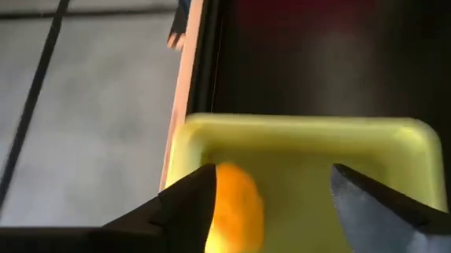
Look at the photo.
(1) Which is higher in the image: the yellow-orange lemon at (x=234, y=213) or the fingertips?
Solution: the fingertips
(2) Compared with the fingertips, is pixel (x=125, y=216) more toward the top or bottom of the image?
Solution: bottom
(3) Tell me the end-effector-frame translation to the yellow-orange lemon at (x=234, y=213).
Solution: left 2.4 centimeters, down 6.4 centimeters and forward 6.0 centimeters
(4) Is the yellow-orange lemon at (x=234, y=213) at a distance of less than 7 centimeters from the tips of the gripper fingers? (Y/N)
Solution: N
